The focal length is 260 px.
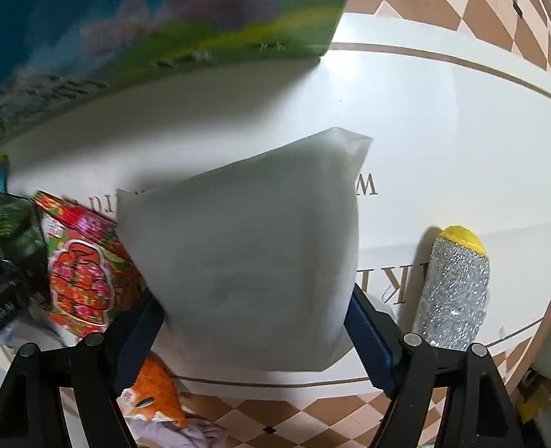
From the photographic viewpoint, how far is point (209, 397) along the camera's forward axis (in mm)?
185

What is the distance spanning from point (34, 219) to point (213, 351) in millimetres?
145

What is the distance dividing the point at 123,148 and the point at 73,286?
89 millimetres

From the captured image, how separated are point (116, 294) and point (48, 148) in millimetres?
120

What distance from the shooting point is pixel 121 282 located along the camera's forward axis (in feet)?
0.408

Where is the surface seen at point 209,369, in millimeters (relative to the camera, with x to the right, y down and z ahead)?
(-48, 112, 172)

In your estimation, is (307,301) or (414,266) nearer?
(307,301)

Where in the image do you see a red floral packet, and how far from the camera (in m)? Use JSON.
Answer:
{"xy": [87, 268], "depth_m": 0.117}

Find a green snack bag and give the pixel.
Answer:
(14,230)

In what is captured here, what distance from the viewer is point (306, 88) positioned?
0.116 metres

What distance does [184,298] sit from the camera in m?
0.103

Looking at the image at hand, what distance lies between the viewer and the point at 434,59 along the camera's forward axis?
0.344ft

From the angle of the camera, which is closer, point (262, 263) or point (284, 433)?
point (262, 263)

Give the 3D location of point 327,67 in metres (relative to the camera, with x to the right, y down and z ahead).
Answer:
(0.028, -0.078, 0.112)

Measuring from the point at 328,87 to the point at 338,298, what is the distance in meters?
0.099

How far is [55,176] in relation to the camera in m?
0.134

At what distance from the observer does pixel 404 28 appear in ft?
0.331

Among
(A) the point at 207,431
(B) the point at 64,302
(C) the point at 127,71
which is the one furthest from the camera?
(A) the point at 207,431

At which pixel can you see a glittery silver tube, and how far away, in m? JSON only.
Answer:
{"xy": [455, 297], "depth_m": 0.111}

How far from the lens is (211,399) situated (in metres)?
0.186
